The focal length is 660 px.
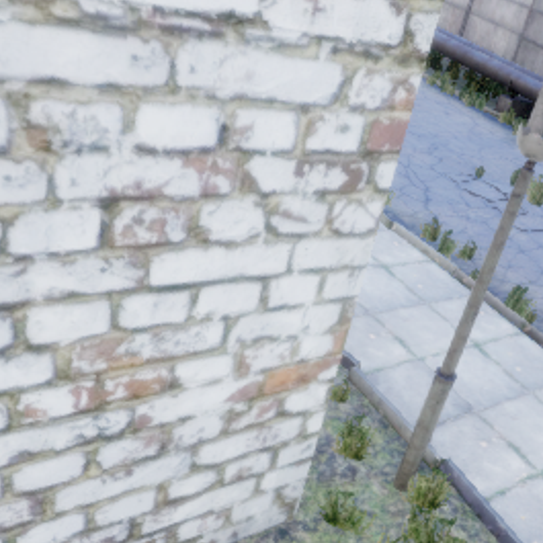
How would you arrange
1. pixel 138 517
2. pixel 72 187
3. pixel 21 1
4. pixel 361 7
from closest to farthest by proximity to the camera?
pixel 21 1 < pixel 72 187 < pixel 361 7 < pixel 138 517

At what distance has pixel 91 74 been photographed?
110 inches

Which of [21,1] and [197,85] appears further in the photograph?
[197,85]

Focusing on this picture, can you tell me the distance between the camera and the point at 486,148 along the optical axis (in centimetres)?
1634

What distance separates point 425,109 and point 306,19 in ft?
53.0

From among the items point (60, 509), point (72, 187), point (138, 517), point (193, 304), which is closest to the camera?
point (72, 187)

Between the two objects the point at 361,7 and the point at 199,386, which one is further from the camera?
the point at 199,386

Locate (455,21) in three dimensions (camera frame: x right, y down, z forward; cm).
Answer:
(725, -957, 2545)

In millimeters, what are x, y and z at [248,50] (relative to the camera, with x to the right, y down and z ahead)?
(-63, -941, 3029)

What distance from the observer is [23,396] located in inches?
134

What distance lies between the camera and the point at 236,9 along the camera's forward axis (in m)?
2.91

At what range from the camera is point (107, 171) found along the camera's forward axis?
3.01 meters

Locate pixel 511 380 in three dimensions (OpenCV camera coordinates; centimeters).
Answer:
(293, 133, 752)

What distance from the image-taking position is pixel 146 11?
9.06 feet

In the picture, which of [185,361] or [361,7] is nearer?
[361,7]

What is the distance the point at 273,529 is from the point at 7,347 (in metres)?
2.84

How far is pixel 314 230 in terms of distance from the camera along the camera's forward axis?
3.75 m

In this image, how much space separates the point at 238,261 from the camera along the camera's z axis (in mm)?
3604

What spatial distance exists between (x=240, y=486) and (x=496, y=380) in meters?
4.06

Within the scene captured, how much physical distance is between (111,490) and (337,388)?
305cm

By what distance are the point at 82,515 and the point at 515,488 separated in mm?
3982

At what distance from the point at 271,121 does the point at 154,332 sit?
4.05 ft

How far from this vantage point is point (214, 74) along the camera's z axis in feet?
9.89
